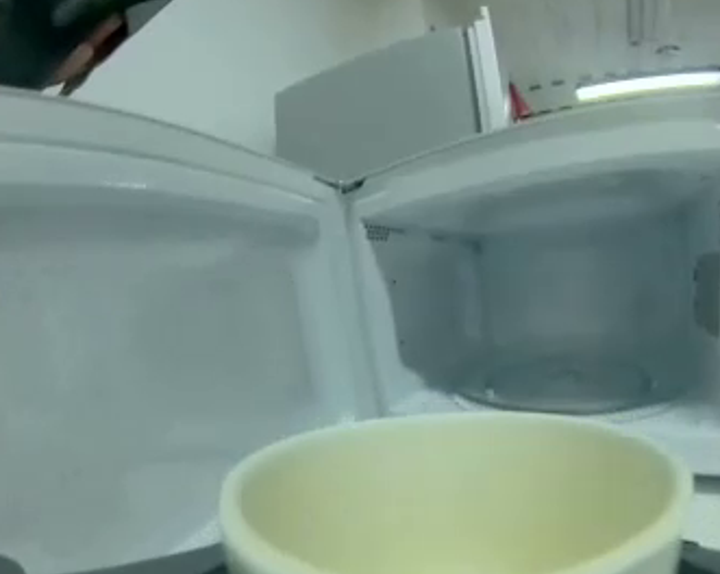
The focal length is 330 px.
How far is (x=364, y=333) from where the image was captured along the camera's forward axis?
294 millimetres

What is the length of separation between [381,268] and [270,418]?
0.166 m

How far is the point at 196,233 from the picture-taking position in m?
0.193

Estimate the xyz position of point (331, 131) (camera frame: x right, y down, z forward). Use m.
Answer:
(-0.076, -0.361, 0.797)

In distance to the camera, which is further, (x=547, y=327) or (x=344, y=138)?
(x=344, y=138)

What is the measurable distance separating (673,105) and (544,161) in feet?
0.287

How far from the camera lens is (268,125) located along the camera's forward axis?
1.018 meters

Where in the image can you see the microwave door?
(92, 329)

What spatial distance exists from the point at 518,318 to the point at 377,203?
0.297 meters

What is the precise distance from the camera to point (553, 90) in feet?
9.674

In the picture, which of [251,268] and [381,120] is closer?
[251,268]

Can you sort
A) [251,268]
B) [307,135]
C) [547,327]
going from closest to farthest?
1. [251,268]
2. [547,327]
3. [307,135]

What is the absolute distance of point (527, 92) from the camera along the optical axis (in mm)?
3113

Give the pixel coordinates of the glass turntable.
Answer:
[568,390]

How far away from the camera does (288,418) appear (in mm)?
220

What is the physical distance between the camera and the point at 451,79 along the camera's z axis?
2.117ft

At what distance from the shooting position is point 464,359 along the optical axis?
41.6 cm

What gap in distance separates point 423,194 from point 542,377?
219 millimetres

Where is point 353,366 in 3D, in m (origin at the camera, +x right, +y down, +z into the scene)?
(-0.007, 0.066, 0.277)
